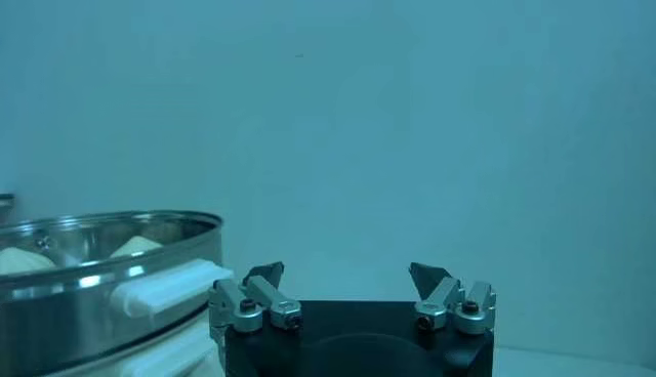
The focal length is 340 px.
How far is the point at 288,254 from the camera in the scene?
1.731ft
